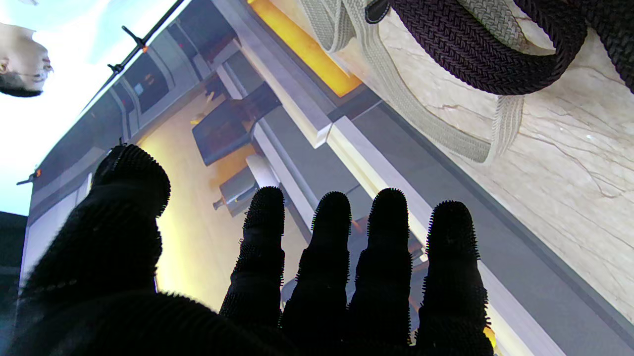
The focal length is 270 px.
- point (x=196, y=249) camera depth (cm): 59.4
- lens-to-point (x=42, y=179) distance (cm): 100.5
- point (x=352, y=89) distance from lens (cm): 63.3
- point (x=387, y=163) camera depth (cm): 52.4
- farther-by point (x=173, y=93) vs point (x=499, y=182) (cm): 50.6
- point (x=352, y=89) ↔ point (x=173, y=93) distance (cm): 61.4
